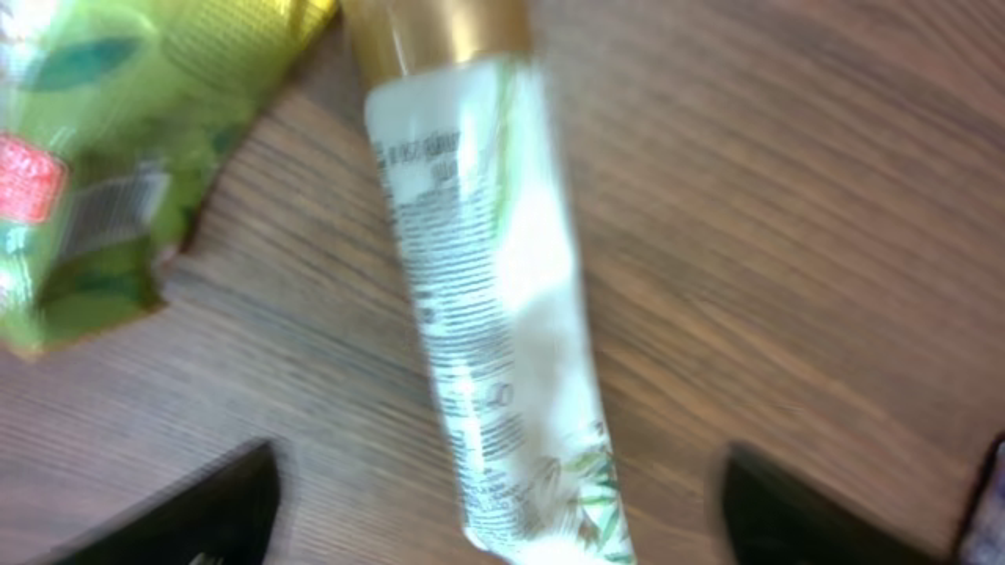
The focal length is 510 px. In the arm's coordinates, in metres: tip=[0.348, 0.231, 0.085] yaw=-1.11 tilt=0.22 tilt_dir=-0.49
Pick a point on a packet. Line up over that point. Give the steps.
Packet: pixel (142, 79)
Where the gripper would land: (472, 375)
Gap right in the picture ~ -0.067 m
Gap up in the picture ~ 0.070 m
Picture right, in the arm's axes = (cos(yaw), sin(yaw)) = (cos(-1.11), sin(-1.11)) = (0.445, -0.896)
Picture up, in the arm's axes = (-sin(yaw), cos(yaw)) = (0.896, 0.445)
Move = gap right * picture right + gap up * picture up = -0.067 * (0.445, -0.896) + 0.070 * (0.896, 0.445) = (0.033, 0.091) m
New position = tip + move = (0.348, 0.231) + (0.033, 0.091) = (0.381, 0.322) m
Length of the move = sqrt(0.033**2 + 0.091**2) = 0.097 m
Lined up before moving (within 0.02 m)? 0.097 >= 0.02, so no
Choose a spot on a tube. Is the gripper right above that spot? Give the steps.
Tube: pixel (459, 127)
Where the gripper would land: (472, 375)
Gap right in the picture ~ -0.002 m
Gap up in the picture ~ 0.060 m
Picture right, in the arm's axes = (cos(yaw), sin(yaw)) = (cos(-1.11), sin(-1.11)) = (0.445, -0.896)
Picture up, in the arm's axes = (-sin(yaw), cos(yaw)) = (0.896, 0.445)
Move = gap right * picture right + gap up * picture up = -0.002 * (0.445, -0.896) + 0.060 * (0.896, 0.445) = (0.053, 0.028) m
New position = tip + move = (0.348, 0.231) + (0.053, 0.028) = (0.401, 0.259) m
Length of the move = sqrt(0.053**2 + 0.028**2) = 0.060 m
Lined up (within 0.02 m)? 0.060 >= 0.02, so no
